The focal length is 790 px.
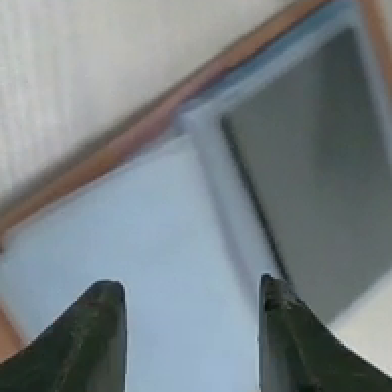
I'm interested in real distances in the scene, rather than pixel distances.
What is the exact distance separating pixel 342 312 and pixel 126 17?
128mm

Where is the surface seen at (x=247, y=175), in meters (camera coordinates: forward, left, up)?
(0.225, -0.015, 0.006)

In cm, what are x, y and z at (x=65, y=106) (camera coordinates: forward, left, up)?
(19.5, 3.2, 2.2)

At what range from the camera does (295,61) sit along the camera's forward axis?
0.227 m

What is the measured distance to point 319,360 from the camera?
101 millimetres

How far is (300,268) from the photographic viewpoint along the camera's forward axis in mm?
247

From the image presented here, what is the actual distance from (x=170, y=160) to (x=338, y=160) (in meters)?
0.063

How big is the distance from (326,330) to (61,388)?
4.2cm

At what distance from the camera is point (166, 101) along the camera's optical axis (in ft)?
0.689

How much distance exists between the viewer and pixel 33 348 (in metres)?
0.107

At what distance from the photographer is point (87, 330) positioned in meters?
0.113

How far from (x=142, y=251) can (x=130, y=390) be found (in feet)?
0.137

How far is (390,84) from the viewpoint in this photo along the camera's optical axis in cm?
25.8

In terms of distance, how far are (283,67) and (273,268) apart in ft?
0.197

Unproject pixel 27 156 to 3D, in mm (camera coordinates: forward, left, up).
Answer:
(192, 41, 10)

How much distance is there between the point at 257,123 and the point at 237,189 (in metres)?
0.019

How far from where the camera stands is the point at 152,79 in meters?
0.207

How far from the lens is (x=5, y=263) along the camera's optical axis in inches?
7.60
